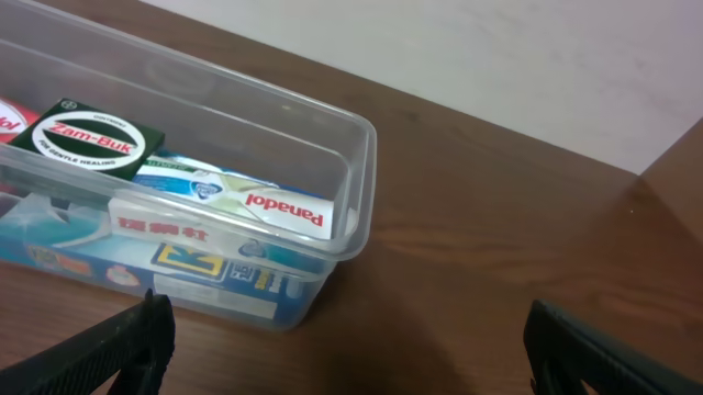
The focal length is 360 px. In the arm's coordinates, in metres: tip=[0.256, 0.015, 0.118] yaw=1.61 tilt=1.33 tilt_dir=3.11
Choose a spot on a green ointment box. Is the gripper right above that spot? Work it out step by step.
Green ointment box: pixel (77, 135)
Where the gripper would land: below the picture
Gap right in the picture ≈ -0.151 m
Gap up in the picture ≈ 0.130 m
Picture right, in the arm's axes = (cos(yaw), sin(yaw)) = (cos(1.61), sin(1.61)) = (-0.039, 0.999)
Picture up, in the arm's axes = (-sin(yaw), cos(yaw)) = (-0.999, -0.039)
Move = gap right × picture right + gap up × picture up = -0.151 × (-0.039, 0.999) + 0.130 × (-0.999, -0.039) = (-0.124, -0.156) m
New position = tip + move = (0.256, 0.015) + (-0.124, -0.156) = (0.132, -0.141) m
Length of the move = √((-0.124)² + (-0.156)²) = 0.199 m
Lined up (within 0.02 m)? 0.199 ≥ 0.02, so no
